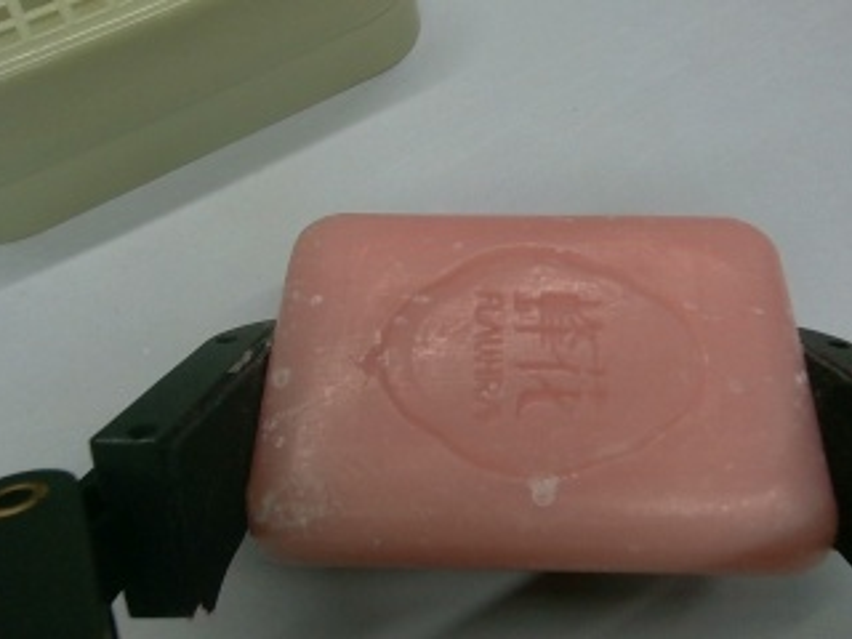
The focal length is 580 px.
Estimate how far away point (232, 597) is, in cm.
9.3
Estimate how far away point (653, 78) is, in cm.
13.9
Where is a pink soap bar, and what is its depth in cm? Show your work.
Position in the image: (539, 392)
Opposite edges: (267, 394), (810, 394)
Size in pixels = 810 - 267 = 543 px
Physical size ≈ 7.1 cm
Depth = focal length · physical size / size in pixels = 580 · 7.1 / 543 = 7.6 cm
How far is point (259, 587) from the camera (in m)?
0.093
